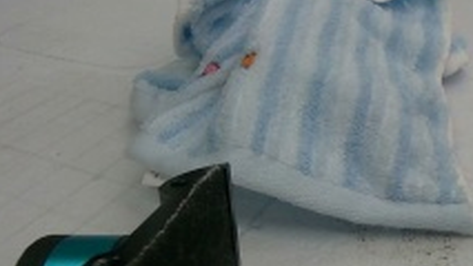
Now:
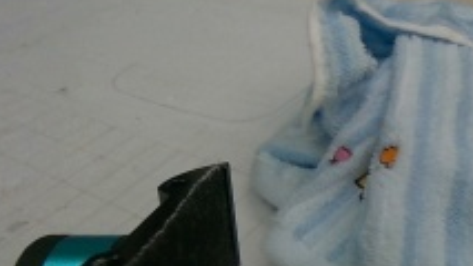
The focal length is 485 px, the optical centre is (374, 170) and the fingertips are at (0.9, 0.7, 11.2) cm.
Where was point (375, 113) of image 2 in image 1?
[244, 31]
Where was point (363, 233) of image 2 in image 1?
[217, 122]
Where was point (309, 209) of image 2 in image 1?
[176, 117]
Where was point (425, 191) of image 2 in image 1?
[281, 89]
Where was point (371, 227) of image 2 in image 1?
[225, 115]
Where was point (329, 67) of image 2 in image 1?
out of view
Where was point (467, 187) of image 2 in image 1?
[323, 87]
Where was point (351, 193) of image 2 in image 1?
[216, 100]
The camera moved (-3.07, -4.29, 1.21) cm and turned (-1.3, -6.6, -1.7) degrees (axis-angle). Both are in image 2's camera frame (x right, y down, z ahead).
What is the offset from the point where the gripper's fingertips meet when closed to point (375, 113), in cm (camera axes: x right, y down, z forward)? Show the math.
Match in image 1: (244, 31)
Lens distortion: small
Corrected for the turn = (244, 31) rotated by (1.3, 6.6, 1.7) degrees = (306, 19)
Shift in y = 19 - 113 = -94 px
Pixels from centre = 19 - 170 = -151 px
Depth = (focal length * move down - pixels from centre * move ahead) / shift = (485 * (-4.29) - (-151) * 1.21) / (-94) = (-2080.65 - (-182.71)) / (-94) = -1897.94 / (-94) = 20.2 cm
Right of the camera = (x - centre x) * depth / focal length = (375 - 374) * 20.2 / 485 = 0.0 cm
Down from the camera = (y - centre y) * depth / focal length = (113 - 170) * 20.2 / 485 = -2.4 cm
From the fingertips = (right, down, depth) - fingertips = (0.0, -2.4, 20.2) - (0.9, 0.7, 11.2) = (-0.9, -3.1, 9.0) cm
If I closed now, would that point be between the fingertips? no
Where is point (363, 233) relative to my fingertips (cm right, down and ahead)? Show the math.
Match in image 1: (217, 122)
Lens distortion: small
Corrected for the turn = (217, 122) rotated by (1.3, 6.6, 1.7) degrees = (278, 109)
Shift in y = 109 - 233 = -124 px
Pixels from centre = 109 - 170 = -61 px
Depth = (focal length * move down - pixels from centre * move ahead) / shift = (485 * (-4.29) - (-61) * 1.21) / (-124) = (-2080.65 - (-73.81)) / (-124) = -2006.84 / (-124) = 16.2 cm
Right of the camera = (x - centre x) * depth / focal length = (363 - 374) * 16.2 / 485 = -0.4 cm
Down from the camera = (y - centre y) * depth / focal length = (233 - 170) * 16.2 / 485 = 2.1 cm
From the fingertips = (right, down, depth) - fingertips = (-0.4, 2.1, 16.2) - (0.9, 0.7, 11.2) = (-1.3, 1.4, 5.0) cm
If I closed now, would that point be between the fingertips? no
